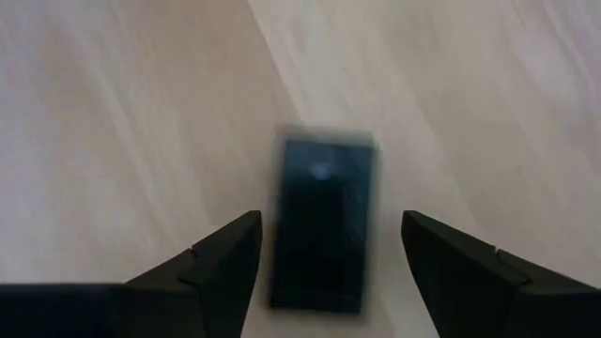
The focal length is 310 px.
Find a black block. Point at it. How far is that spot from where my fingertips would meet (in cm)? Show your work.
Where the fingertips would meet: pixel (332, 221), depth ≈ 10.9 cm
Black block: pixel (323, 245), depth ≈ 11.7 cm
Ahead = object depth - fingertip depth = 11.7 - 10.9 = 0.8 cm
Right of the fingertips ≈ -0.3 cm
Down from the fingertips ≈ 1.0 cm
Total distance = √(ahead² + right² + down²) = √(0.8² + (-0.3)² + 1.0²) = 1.3 cm
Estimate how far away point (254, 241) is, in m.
0.096
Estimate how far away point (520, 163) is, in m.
0.121
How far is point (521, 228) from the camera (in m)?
0.118
